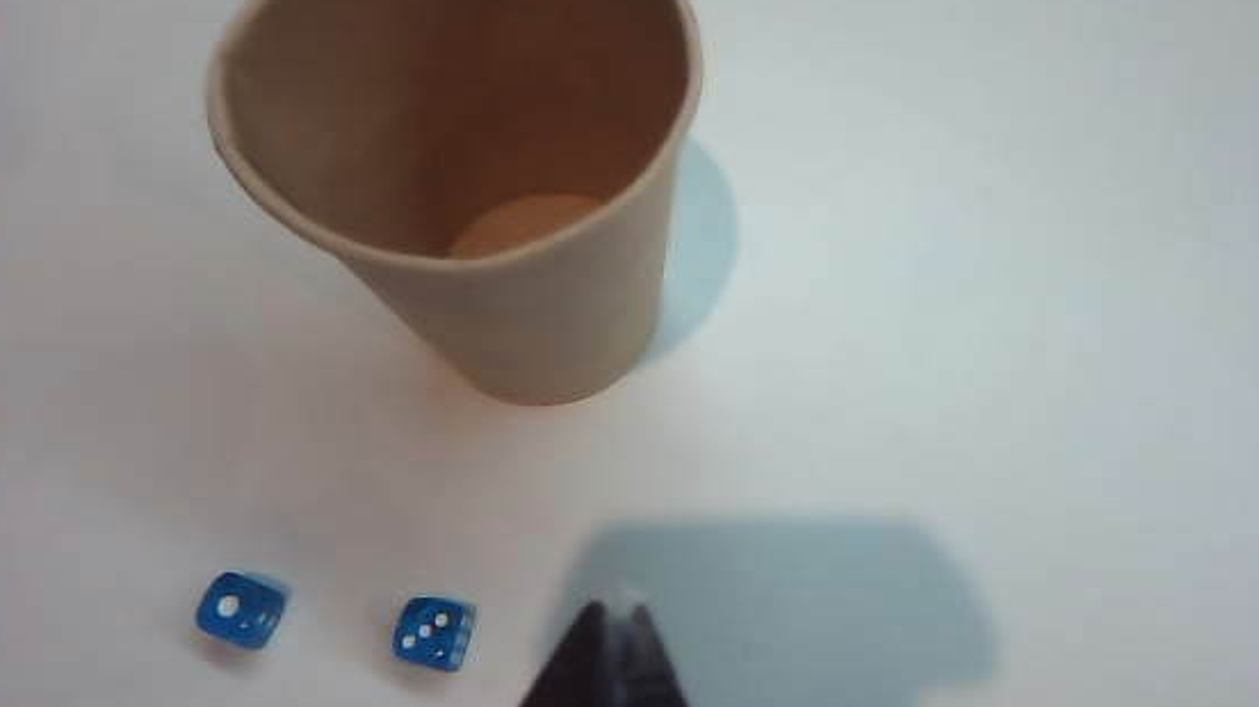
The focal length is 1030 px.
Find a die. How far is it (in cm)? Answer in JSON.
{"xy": [434, 628], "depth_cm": 20.0}
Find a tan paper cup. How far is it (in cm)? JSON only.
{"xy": [455, 92], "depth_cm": 21.6}
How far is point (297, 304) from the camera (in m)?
0.247
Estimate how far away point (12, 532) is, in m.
0.221
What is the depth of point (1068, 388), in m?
0.234
